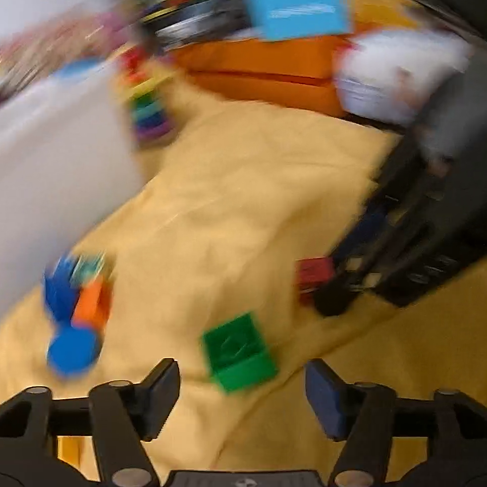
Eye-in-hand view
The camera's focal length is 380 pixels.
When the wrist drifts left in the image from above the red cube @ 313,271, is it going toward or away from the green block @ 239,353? toward
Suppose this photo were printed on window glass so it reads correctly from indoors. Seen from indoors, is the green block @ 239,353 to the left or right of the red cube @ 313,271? left
